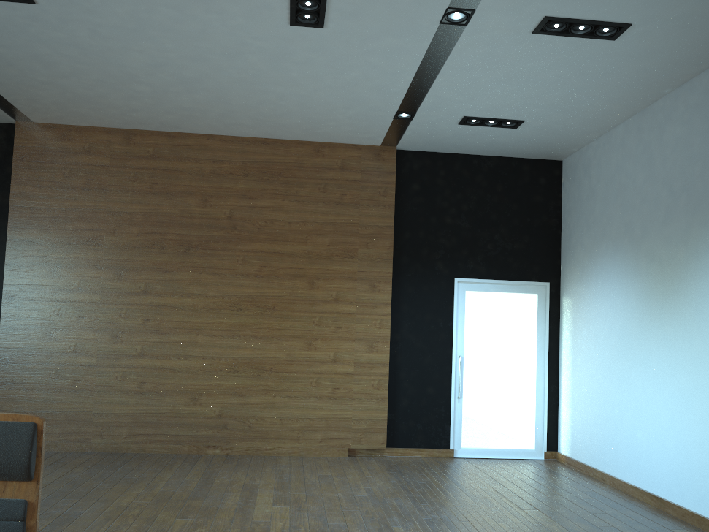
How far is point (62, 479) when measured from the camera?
585 cm

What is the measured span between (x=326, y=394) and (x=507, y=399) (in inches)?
87.4

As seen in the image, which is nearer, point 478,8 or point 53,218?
point 478,8

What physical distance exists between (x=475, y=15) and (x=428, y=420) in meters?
4.73

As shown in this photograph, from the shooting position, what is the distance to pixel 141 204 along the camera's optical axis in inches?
296

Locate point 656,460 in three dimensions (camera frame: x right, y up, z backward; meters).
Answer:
(2.71, -1.74, -5.74)

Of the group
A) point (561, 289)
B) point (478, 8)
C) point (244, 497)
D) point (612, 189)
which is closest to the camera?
point (478, 8)

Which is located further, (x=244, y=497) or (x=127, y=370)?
(x=127, y=370)

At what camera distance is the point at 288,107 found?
21.9 feet

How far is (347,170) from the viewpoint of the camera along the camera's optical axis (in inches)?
308

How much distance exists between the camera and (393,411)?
7.67m

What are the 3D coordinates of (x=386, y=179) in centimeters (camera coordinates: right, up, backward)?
(39, 104, -786)

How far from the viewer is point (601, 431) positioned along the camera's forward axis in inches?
267

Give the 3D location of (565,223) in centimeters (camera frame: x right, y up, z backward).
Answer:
(260, 52, -801)

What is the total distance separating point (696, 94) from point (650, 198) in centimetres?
101

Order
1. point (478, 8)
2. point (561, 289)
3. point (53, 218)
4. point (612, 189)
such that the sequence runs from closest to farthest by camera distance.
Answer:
point (478, 8) → point (612, 189) → point (53, 218) → point (561, 289)

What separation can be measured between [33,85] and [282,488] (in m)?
4.54

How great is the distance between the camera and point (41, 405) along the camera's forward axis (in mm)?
7189

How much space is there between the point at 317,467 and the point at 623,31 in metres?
4.95

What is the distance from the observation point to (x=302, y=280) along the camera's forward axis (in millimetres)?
7626

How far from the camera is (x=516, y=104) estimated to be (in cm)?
637

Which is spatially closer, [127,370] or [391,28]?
[391,28]

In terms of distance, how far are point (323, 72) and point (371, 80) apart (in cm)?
45
